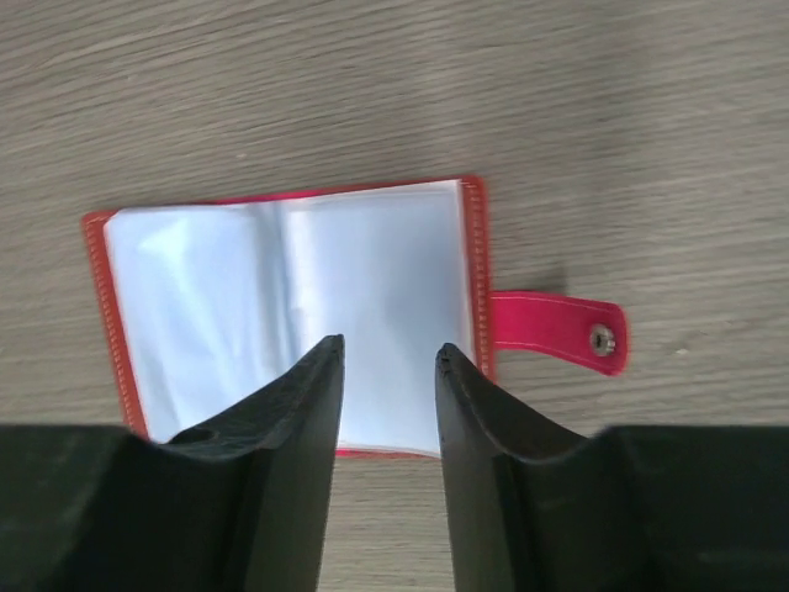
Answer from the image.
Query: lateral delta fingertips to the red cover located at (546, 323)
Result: About 0.052 m right, I think.
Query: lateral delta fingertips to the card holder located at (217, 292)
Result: About 0.066 m left, I think.
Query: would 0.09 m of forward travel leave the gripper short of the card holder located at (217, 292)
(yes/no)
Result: no
